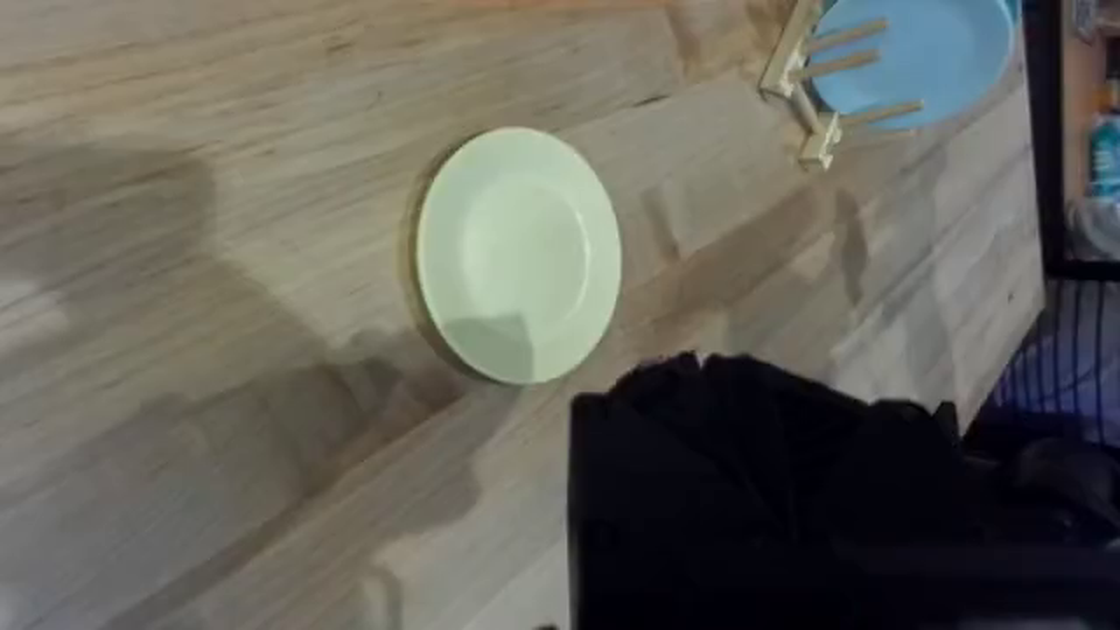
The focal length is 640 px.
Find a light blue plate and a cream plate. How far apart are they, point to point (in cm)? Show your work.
Light blue plate: at (947, 42), depth ≈ 39.1 cm
Cream plate: at (518, 251), depth ≈ 29.1 cm
Offset across the image ≈ 29.2 cm
Depth offset = 39.1 - 29.1 = 10.0 cm
Total distance = sqrt(offset across the image^2 + depth offset^2) = sqrt(29.2^2 + 10.0^2) = 30.9 cm
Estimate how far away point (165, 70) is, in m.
0.20
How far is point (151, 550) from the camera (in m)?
0.20
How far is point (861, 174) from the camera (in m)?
0.52
